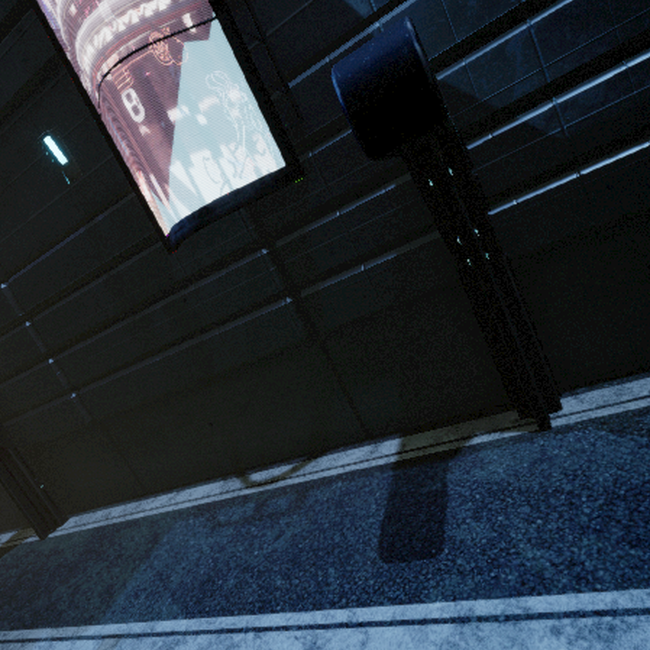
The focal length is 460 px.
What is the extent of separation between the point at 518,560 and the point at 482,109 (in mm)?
5409

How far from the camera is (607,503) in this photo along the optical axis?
5175 mm

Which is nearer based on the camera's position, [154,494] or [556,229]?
[556,229]

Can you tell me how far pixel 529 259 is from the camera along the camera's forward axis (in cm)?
698

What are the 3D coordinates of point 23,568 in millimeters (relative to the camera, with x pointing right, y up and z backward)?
(-7153, -5782, -10075)

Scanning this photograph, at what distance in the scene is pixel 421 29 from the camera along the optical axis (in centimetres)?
620

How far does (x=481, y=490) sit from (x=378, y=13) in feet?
21.4

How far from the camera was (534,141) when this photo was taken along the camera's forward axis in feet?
20.7

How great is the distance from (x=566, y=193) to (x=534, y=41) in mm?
1842

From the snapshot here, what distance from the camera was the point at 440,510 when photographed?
241 inches

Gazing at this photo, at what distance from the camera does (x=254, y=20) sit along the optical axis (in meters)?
6.58

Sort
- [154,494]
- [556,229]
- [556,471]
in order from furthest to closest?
[154,494] → [556,229] → [556,471]

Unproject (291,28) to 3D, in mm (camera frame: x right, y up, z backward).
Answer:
(-503, 4145, -6739)

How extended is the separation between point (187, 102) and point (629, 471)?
7914 millimetres

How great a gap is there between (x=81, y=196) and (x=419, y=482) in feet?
25.7

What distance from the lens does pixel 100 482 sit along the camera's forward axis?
1120cm

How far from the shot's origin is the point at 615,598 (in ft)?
13.7

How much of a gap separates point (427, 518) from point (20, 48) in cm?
977

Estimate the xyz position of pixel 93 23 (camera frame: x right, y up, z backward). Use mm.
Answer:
(-3663, 4709, -7247)

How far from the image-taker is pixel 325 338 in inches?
323

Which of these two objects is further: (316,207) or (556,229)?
(316,207)

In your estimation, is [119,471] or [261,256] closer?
[261,256]

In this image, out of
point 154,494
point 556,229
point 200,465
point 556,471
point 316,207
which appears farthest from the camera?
point 154,494
